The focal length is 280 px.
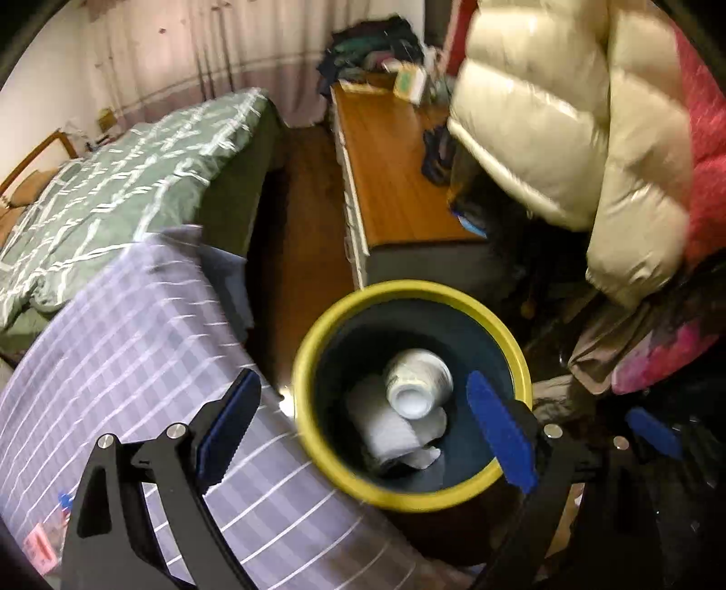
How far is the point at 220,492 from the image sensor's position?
14.6cm

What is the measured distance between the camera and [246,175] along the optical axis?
1.084m

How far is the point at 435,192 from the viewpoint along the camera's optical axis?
2.113 feet

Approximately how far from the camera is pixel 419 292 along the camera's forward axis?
31.3 centimetres

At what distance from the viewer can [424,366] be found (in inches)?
14.67

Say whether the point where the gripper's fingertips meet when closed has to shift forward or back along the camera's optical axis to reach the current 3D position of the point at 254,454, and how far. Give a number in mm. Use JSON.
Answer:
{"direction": "forward", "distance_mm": 34}

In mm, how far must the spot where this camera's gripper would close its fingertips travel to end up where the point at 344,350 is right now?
190

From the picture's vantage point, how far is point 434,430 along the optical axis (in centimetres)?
39.6

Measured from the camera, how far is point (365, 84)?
1332 mm

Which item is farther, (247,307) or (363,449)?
(247,307)

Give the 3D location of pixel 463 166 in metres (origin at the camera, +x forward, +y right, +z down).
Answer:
(0.509, 0.215, -0.279)

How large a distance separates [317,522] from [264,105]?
1.887m

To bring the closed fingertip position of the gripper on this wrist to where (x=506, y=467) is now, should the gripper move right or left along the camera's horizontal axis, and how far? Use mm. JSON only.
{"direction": "right", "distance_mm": 46}

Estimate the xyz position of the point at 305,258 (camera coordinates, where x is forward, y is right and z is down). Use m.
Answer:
(1.351, -0.272, -0.202)

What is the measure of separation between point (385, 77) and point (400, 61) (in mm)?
294

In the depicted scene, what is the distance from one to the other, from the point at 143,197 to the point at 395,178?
780 millimetres

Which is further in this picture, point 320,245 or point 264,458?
point 320,245

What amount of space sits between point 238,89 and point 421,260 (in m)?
2.605

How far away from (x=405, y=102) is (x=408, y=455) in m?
1.470

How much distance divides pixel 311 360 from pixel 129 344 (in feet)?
0.634

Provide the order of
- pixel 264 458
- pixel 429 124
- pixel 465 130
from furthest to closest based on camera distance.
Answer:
pixel 429 124 → pixel 465 130 → pixel 264 458

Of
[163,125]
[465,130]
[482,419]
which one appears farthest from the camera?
[163,125]

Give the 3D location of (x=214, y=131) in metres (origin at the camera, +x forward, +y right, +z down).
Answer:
(0.946, -0.642, -0.739)

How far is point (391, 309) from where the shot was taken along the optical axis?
324 millimetres

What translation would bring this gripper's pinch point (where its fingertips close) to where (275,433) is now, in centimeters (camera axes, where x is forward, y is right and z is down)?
(5.0, -6.1, 6.3)

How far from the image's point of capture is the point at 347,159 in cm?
76.6

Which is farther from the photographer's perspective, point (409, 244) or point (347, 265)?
point (347, 265)
